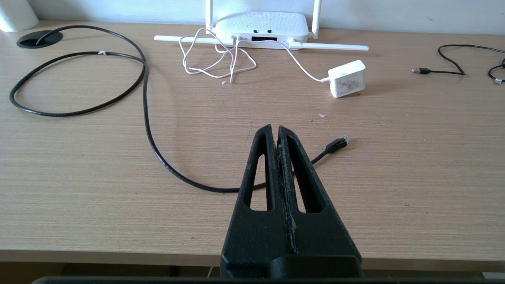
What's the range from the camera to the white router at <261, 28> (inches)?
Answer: 22.5
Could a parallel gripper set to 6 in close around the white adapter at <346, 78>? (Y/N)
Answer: Y.
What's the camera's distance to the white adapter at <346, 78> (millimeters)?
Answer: 430
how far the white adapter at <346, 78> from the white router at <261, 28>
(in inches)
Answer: 9.7
